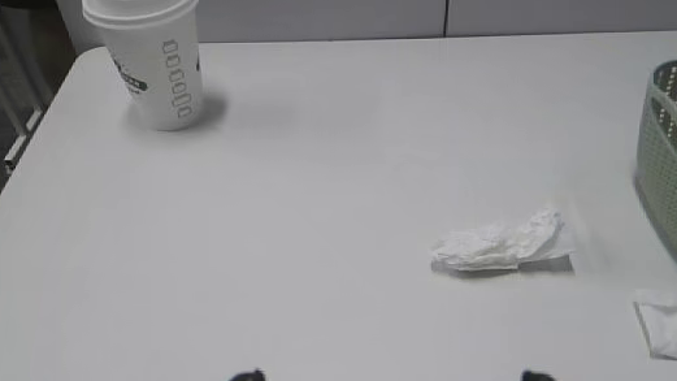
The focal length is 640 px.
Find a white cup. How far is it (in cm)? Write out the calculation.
Position in the image: (139, 4)
Opposite edges: (117, 65), (195, 21)
Size in the image = sqrt((195 - 117)**2 + (65 - 21)**2) = 90 px
Real size ~ 7.3 cm
Depth = focal length * real size / size in the image = 640 * 7.3 / 90 = 51.9 cm
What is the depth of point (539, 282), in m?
0.460
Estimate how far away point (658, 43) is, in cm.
70.3
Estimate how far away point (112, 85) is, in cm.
63.2
